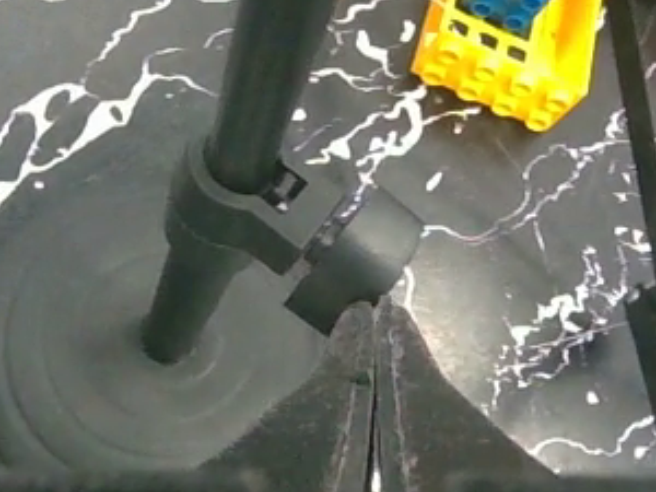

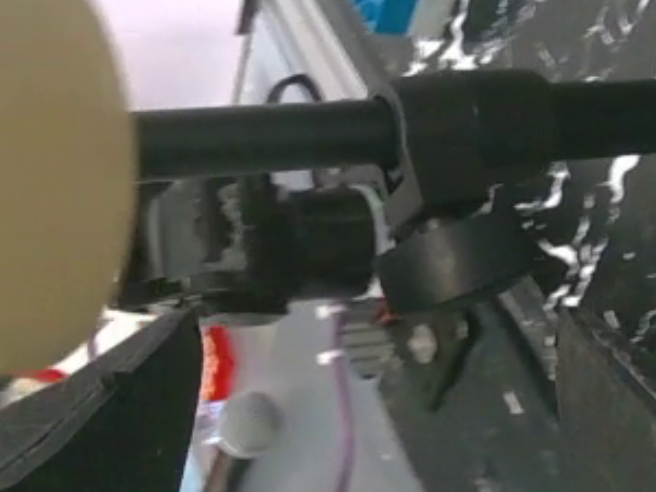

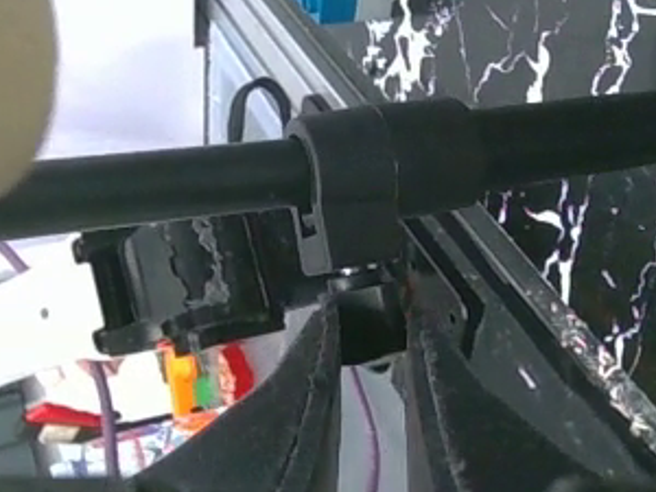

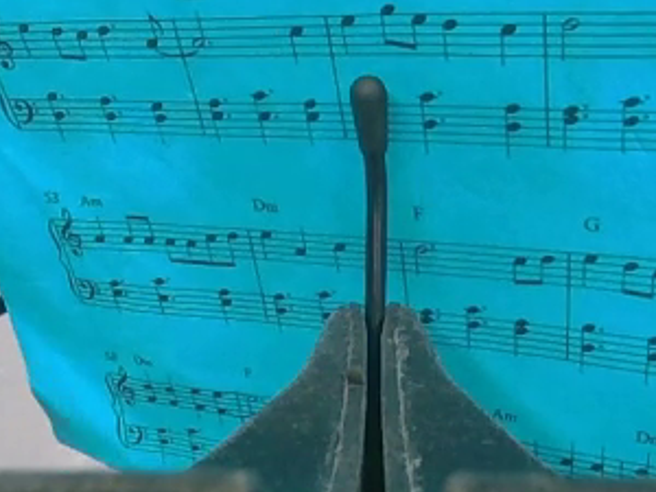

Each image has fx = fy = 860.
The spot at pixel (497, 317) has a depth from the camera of one hundred fifty-three millimetres.
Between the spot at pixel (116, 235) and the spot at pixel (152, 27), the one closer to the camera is the spot at pixel (152, 27).
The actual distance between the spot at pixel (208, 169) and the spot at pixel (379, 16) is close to fifty millimetres.
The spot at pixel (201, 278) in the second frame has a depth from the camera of four hundred four millimetres.
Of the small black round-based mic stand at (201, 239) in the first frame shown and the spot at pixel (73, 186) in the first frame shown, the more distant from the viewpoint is the spot at pixel (73, 186) in the first frame shown.
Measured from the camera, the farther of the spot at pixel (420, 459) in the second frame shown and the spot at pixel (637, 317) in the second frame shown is the spot at pixel (420, 459) in the second frame shown.
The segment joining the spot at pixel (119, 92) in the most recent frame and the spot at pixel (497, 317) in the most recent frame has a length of eighty-three millimetres.
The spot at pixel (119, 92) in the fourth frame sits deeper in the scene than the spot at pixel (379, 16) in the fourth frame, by thirty-one millimetres.
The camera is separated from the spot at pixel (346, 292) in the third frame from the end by four hundred sixty-five millimetres.
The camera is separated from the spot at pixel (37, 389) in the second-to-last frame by nine hundred thirty-three millimetres.
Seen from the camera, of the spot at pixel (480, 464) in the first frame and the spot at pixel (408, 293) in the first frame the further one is the spot at pixel (408, 293) in the first frame.
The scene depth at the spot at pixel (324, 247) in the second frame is four hundred forty-seven millimetres.
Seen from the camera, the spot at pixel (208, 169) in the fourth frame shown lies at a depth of one hundred sixty-seven millimetres.
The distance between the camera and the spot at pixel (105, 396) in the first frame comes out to two hundred fifty-four millimetres.
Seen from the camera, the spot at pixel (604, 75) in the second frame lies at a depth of three hundred fifteen millimetres.
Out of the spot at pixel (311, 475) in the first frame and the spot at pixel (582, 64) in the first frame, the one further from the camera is the spot at pixel (582, 64) in the first frame.
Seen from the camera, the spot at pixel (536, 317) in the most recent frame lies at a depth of one hundred forty-nine millimetres.
